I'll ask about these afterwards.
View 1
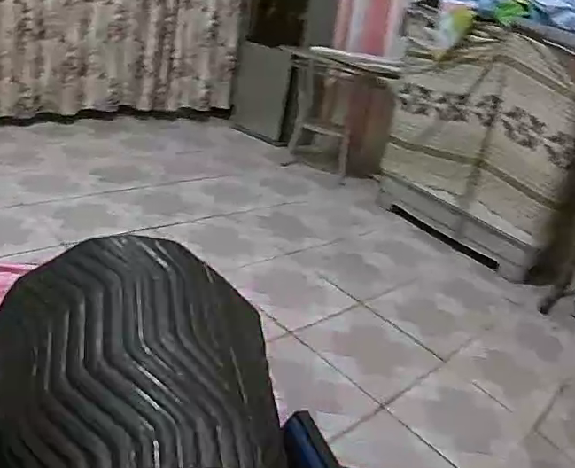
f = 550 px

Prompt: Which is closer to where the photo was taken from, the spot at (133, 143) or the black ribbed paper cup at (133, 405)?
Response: The black ribbed paper cup at (133, 405) is nearer.

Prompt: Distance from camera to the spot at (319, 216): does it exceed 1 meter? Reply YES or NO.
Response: YES.

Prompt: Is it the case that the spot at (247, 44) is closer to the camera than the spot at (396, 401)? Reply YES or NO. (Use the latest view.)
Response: NO.

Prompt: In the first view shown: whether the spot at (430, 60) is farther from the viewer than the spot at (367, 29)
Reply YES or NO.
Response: NO.

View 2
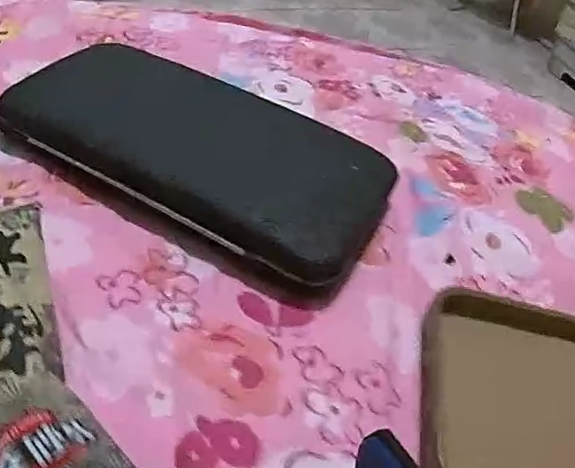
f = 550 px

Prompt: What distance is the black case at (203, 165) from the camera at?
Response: Its depth is about 0.19 meters.

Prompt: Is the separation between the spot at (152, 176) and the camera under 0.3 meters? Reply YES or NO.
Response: YES.

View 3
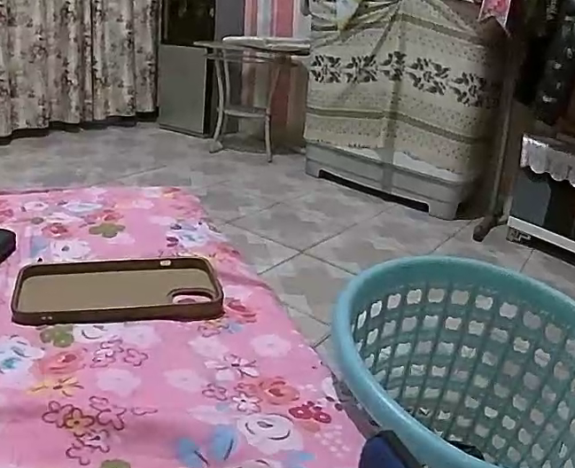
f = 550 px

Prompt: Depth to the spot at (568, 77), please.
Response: Its depth is about 1.67 meters.

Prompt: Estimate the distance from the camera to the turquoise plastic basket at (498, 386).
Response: Looks like 0.46 meters.

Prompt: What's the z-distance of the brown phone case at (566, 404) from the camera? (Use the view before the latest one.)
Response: About 0.17 meters from the camera.

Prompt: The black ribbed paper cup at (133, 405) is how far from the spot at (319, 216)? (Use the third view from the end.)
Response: Estimated: 1.99 meters.

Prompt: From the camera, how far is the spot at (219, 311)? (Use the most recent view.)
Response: It's roughly 0.38 meters from the lens.

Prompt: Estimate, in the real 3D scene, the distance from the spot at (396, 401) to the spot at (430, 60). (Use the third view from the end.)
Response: It comes to 1.39 meters.

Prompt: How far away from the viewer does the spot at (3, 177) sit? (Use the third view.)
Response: I'd say 2.03 meters.

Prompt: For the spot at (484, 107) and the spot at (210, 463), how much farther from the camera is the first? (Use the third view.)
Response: Roughly 1.82 meters farther from the camera.

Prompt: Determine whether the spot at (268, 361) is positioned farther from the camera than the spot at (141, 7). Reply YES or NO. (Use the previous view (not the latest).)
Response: NO.

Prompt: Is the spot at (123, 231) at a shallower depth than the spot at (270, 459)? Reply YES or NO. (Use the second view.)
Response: NO.

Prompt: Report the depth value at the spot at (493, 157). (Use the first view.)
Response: About 1.93 meters.

